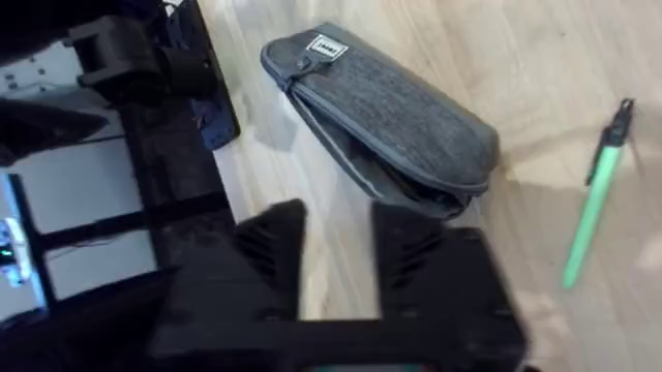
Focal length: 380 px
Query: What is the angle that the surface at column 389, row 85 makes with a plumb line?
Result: 24 degrees
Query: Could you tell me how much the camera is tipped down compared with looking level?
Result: 51 degrees
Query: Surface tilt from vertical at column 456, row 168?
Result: 33 degrees
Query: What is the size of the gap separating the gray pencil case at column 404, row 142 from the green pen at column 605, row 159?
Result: 6.0 centimetres
